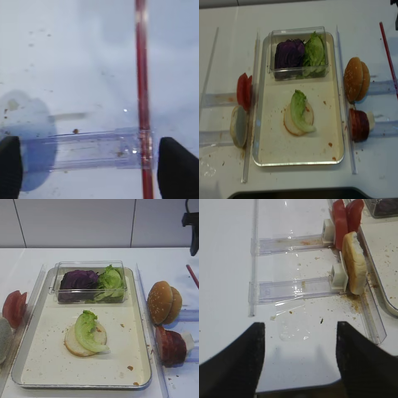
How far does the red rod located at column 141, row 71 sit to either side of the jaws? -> 51 mm to the right
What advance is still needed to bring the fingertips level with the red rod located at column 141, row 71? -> 146 mm
